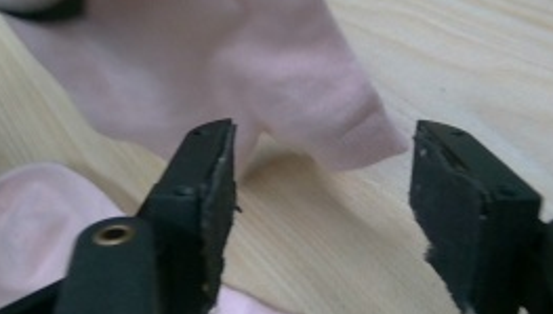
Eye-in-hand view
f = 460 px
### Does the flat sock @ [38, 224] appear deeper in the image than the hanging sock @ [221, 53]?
yes

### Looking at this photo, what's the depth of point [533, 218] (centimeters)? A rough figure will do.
Looks like 7 centimeters.

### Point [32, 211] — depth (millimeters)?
I'd estimate 223 millimeters.

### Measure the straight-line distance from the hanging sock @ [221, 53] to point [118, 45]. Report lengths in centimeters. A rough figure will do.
The distance is about 3 centimeters.

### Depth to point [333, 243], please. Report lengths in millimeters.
That's 179 millimeters.

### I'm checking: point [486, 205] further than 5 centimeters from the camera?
yes

